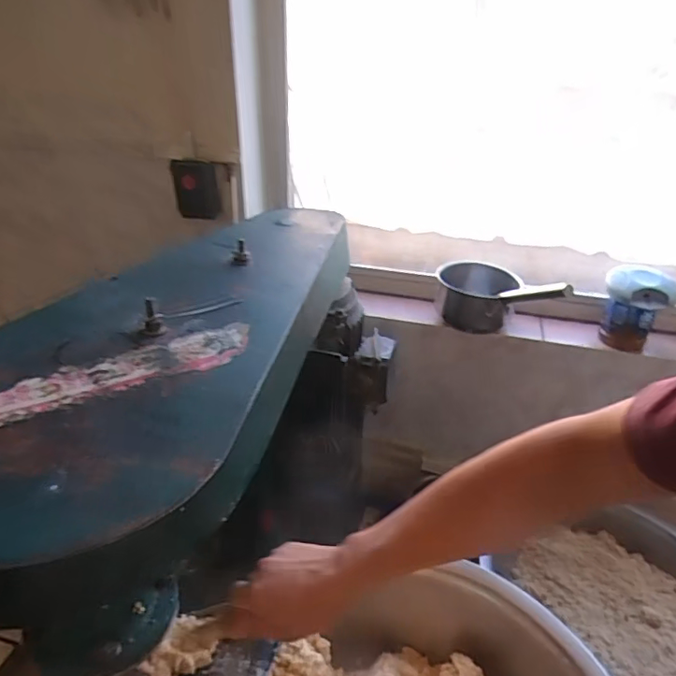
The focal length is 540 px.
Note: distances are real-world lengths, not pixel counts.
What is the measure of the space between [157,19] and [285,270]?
57.2 centimetres

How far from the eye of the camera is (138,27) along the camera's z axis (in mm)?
956

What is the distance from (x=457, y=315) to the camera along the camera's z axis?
39.51 inches

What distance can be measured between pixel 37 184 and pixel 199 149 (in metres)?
0.394

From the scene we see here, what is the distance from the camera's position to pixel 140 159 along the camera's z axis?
1045 millimetres

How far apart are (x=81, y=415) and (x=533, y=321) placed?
2.922 ft

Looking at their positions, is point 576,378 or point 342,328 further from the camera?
point 576,378

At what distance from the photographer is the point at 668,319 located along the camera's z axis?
1010 millimetres

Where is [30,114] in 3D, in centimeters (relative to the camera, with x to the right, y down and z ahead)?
(-61.3, -44.6, 110.1)

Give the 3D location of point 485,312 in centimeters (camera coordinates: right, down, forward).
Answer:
(26.9, -4.6, 97.3)

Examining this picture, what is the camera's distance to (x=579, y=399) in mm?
1128

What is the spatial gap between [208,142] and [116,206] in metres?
0.237

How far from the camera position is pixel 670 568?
0.958m

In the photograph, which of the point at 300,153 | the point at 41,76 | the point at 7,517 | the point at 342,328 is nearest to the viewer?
the point at 7,517

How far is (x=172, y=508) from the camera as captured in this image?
1.224ft

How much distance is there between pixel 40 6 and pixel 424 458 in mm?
1161

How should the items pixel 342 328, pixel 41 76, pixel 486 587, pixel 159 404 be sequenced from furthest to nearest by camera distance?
1. pixel 41 76
2. pixel 342 328
3. pixel 486 587
4. pixel 159 404

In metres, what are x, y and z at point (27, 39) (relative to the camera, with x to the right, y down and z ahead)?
(-0.572, -0.550, 1.021)

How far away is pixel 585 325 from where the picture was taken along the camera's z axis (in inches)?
42.16

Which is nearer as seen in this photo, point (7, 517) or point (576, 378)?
point (7, 517)

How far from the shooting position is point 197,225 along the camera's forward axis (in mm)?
1049

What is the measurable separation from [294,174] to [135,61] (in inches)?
26.00

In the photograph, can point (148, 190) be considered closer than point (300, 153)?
Yes
